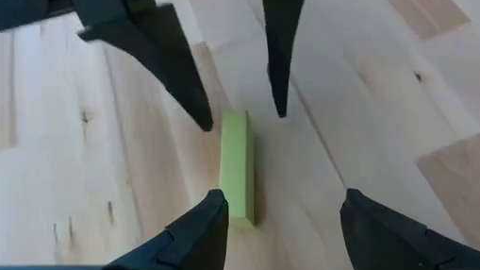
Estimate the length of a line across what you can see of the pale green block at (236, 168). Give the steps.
Actual span ≈ 1.9 cm
Endpoints: (220, 168), (253, 168)
Apparent span = 253 - 220 = 33 px
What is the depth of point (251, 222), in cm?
16.5
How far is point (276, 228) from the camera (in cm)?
17.1
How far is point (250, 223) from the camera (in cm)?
16.5
